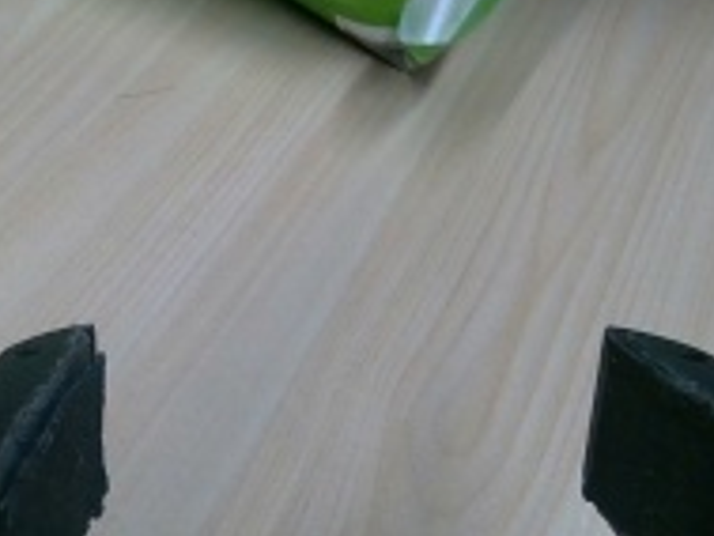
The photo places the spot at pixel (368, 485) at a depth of 154mm.
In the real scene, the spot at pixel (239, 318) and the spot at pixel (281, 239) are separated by 26mm, point to point.
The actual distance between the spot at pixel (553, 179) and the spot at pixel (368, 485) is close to 104mm.
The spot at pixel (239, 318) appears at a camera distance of 175mm.
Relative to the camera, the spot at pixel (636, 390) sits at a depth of 94mm.
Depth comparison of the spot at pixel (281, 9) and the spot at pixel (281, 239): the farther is the spot at pixel (281, 9).
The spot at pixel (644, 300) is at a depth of 196mm.
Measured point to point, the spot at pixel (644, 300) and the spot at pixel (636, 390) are 109mm apart.
